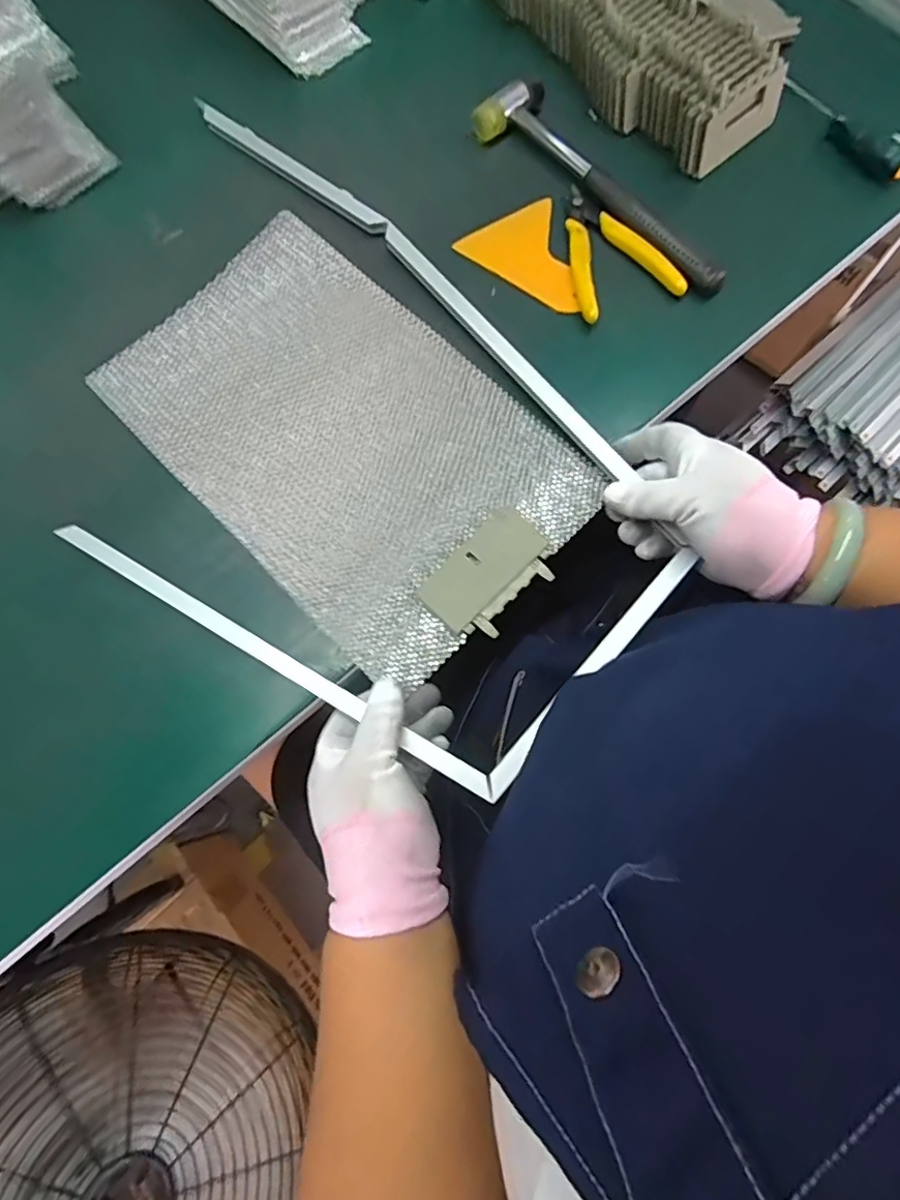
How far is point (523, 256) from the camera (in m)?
0.444
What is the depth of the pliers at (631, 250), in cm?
44.1
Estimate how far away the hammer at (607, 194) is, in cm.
45.1
